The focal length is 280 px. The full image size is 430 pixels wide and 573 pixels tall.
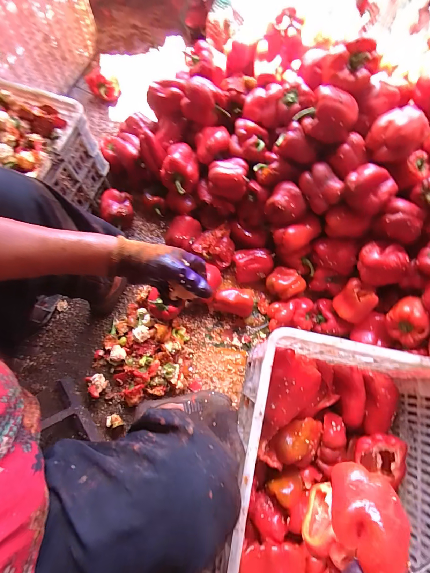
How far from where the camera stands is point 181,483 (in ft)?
0.928

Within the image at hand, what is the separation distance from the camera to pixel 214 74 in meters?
0.712

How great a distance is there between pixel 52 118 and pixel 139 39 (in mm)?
676

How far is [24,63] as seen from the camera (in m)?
0.800

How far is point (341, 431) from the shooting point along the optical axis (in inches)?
23.03

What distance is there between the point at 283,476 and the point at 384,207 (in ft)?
2.063

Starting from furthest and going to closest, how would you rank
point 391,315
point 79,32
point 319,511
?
point 79,32
point 391,315
point 319,511

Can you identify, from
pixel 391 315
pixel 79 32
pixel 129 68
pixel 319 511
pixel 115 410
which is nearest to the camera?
pixel 319 511

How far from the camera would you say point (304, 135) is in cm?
62.8

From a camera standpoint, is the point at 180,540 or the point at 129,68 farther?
the point at 129,68

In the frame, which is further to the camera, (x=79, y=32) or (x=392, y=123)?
(x=79, y=32)

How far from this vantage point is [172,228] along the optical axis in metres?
0.839

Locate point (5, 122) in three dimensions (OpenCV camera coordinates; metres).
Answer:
(-0.451, -0.352, 0.594)

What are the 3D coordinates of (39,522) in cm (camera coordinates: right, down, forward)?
(-16.6, 22.4, 26.3)

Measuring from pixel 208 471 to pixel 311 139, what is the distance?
669 mm

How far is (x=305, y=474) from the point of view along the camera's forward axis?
590 millimetres

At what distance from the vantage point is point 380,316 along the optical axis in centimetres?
70.3

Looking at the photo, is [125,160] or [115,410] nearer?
[115,410]

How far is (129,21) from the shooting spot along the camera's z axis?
1.025m

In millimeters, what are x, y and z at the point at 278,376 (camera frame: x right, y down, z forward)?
(133, 190, 583)

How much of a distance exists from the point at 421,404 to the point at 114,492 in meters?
0.585

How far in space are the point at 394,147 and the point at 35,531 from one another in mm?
826

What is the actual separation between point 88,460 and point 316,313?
2.069 feet
